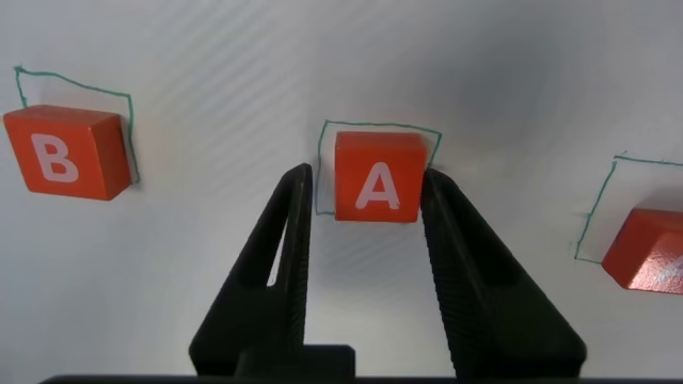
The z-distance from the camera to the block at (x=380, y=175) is 113 millimeters.
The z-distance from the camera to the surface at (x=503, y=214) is 137 millimeters.
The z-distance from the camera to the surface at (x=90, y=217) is 145 millimeters.
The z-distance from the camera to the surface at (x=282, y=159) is 129 millimeters.
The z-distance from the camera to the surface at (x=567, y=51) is 108 millimeters.
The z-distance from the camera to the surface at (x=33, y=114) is 114 millimeters.
